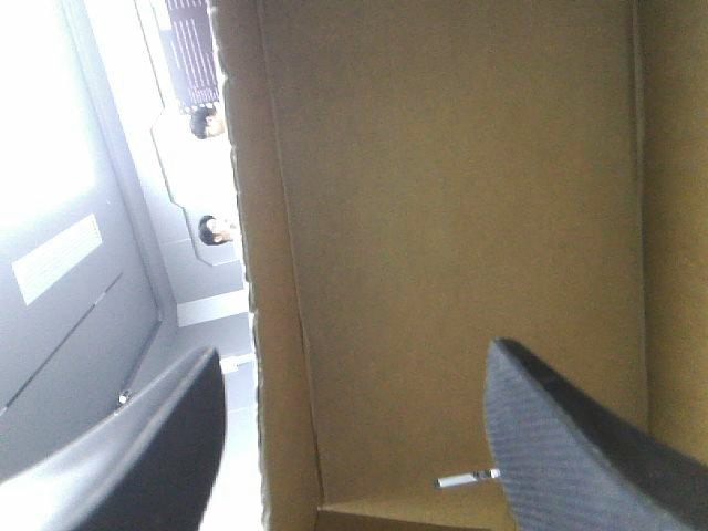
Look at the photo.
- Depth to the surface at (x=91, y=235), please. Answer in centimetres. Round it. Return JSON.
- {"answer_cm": 432}
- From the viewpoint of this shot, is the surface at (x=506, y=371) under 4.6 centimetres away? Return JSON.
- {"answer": false}
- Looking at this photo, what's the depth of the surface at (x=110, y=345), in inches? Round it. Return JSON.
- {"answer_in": 175}
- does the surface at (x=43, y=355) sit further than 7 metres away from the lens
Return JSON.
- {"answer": false}
